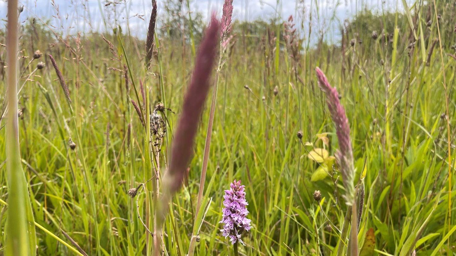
Q: Check the length of the purple orchid floret. Use centimetres.
A: Around 7.5 cm.
Q: From this vantage point, how far off is the feathery grass plume at 342,153? Use centimetres.
A: Around 21.0 cm.
Q: Please estimate the real-world length of the reddish grass spikelet at 192,108, taking its longest visible dimension. Use centimetres.
A: Around 6.6 cm.
